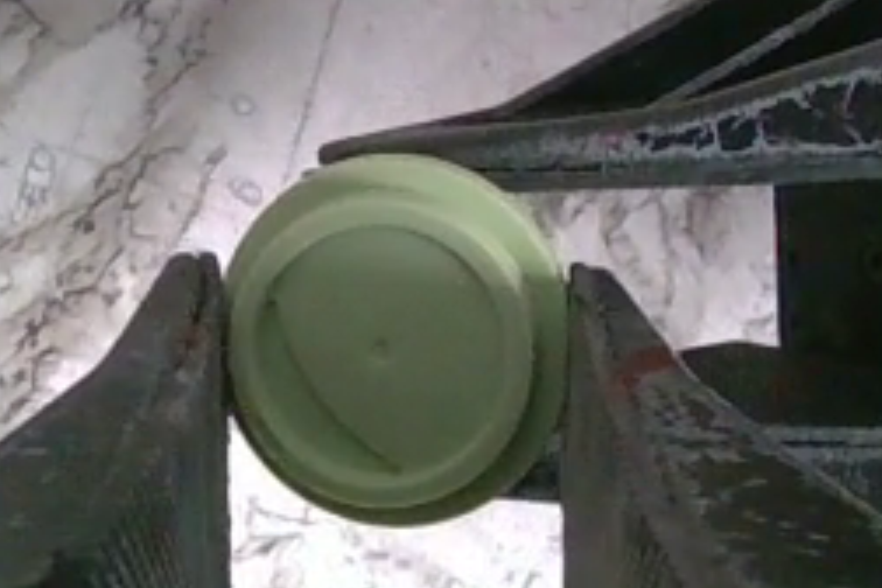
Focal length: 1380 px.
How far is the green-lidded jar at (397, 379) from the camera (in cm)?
13.6
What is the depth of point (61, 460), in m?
0.090
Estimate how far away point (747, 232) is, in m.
0.424
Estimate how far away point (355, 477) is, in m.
0.134
